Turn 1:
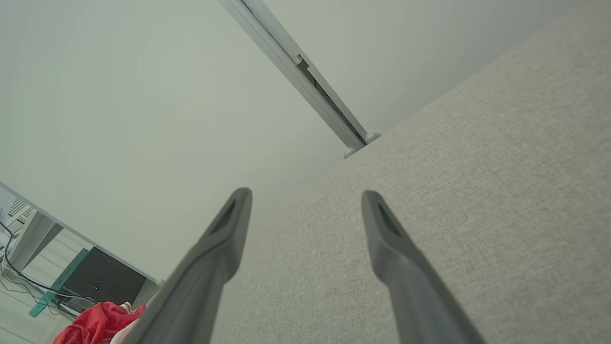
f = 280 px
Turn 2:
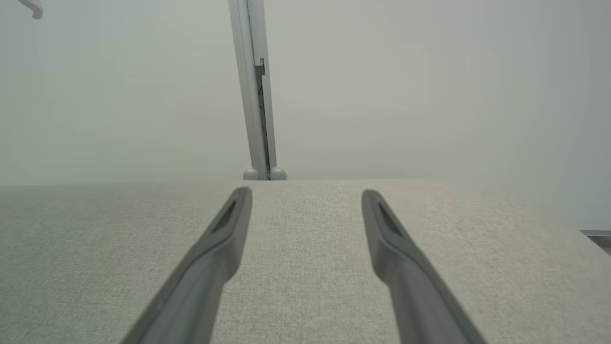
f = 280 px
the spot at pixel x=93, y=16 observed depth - 56.5 centimeters
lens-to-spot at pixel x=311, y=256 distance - 25.9 centimeters
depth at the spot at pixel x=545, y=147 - 63.6 centimeters
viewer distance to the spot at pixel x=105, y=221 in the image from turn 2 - 31.8 centimeters
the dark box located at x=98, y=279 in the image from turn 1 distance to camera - 187.1 centimeters
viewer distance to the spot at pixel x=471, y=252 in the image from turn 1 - 18.8 centimeters
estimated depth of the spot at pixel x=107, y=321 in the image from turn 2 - 20.2 centimeters
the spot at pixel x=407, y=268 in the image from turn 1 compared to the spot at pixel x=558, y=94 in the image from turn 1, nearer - the spot at pixel x=407, y=268 in the image from turn 1
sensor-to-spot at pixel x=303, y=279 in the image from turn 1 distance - 28.6 centimeters
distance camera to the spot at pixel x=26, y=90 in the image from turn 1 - 71.1 centimeters
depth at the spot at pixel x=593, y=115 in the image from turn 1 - 19.5 centimeters
